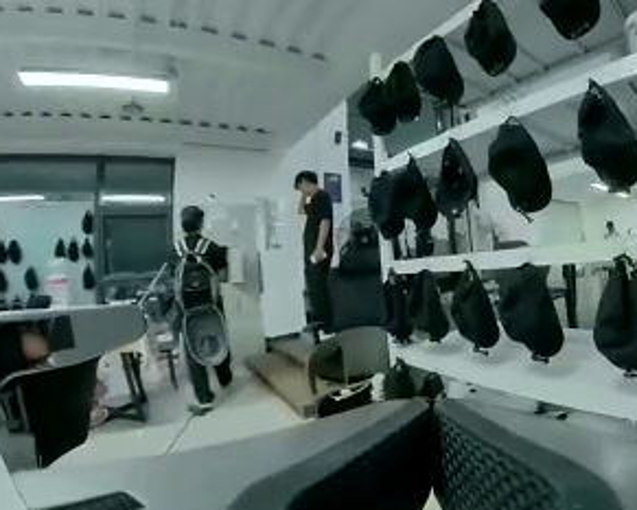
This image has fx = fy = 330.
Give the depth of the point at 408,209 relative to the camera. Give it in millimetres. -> 1145 millimetres
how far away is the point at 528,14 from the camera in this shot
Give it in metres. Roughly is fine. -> 0.82 metres
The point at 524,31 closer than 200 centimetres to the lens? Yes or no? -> yes
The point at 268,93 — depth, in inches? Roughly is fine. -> 134 inches
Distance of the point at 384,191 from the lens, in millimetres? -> 1247 millimetres
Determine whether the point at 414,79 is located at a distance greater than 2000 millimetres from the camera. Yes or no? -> no
